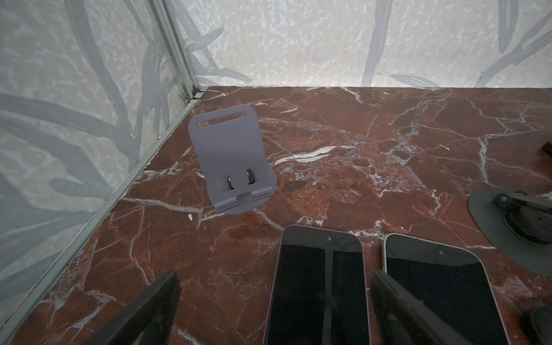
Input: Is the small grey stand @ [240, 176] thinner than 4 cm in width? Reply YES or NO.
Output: NO
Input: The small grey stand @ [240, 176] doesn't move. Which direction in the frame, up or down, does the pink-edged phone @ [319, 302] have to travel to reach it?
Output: Up
